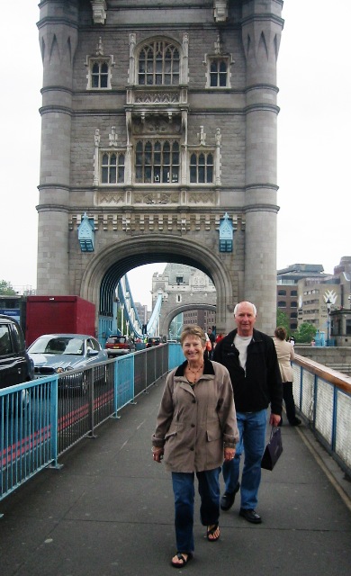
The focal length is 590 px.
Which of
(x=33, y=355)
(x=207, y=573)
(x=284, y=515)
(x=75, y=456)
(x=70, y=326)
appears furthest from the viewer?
(x=70, y=326)

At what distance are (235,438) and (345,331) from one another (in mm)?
50541

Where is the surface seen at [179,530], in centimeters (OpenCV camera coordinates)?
(3, 162, 396)

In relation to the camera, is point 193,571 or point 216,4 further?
point 216,4

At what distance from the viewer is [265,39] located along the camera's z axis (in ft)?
81.1

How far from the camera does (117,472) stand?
6297 millimetres

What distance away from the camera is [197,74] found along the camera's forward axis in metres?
25.7

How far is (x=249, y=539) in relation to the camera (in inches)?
174

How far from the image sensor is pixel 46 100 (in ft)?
82.8

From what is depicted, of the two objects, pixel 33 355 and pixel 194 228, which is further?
pixel 194 228

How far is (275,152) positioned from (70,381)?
771 inches

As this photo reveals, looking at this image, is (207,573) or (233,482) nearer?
(207,573)

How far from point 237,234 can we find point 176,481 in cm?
2143

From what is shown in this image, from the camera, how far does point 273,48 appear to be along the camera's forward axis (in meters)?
24.9

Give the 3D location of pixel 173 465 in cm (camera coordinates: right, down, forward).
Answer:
(-2, 119, 398)

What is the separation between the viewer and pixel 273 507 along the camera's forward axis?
17.1 ft

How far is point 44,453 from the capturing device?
6.25m

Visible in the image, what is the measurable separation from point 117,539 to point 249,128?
22.5 metres

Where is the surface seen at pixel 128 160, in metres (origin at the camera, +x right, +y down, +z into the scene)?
(-2.02, -5.44, 25.38)

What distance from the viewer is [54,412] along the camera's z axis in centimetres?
650

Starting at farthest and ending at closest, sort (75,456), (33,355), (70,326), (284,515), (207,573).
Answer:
(70,326)
(33,355)
(75,456)
(284,515)
(207,573)

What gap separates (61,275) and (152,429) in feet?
54.5

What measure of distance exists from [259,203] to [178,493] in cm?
2119
